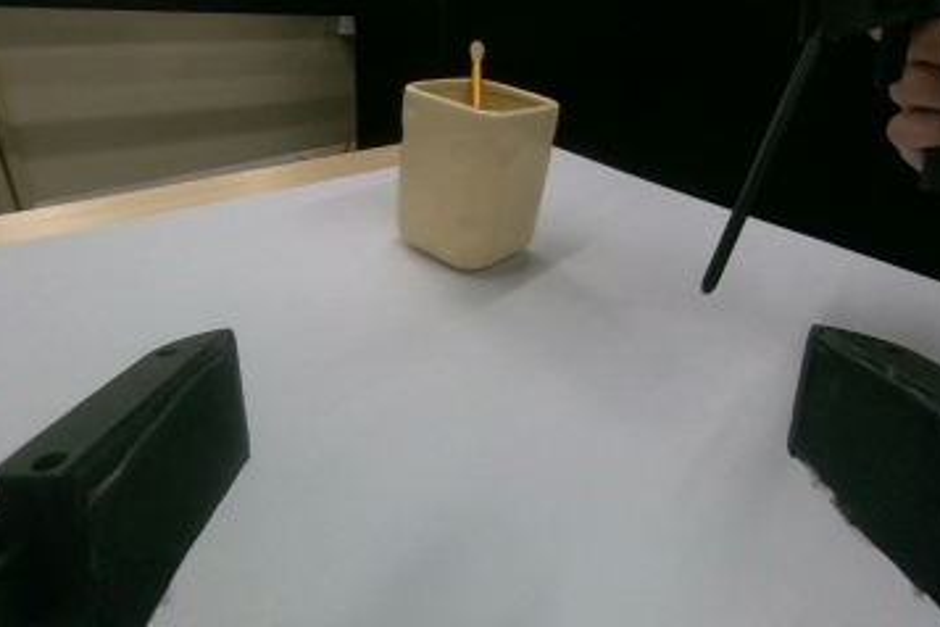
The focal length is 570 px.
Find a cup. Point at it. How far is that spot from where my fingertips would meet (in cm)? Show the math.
Where the fingertips would meet: at (514, 344), depth ≈ 11.2 cm
Cup: at (475, 151), depth ≈ 34.2 cm
Ahead = object depth - fingertip depth = 34.2 - 11.2 = 23.0 cm
Right of the fingertips ≈ -0.1 cm
Down from the fingertips ≈ -10.2 cm
Distance = √(ahead² + right² + down²) = √(23.0² + (-0.1)² + (-10.2)²) = 25.2 cm
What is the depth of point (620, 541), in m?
0.223
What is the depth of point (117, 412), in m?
0.065
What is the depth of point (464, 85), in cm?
40.5
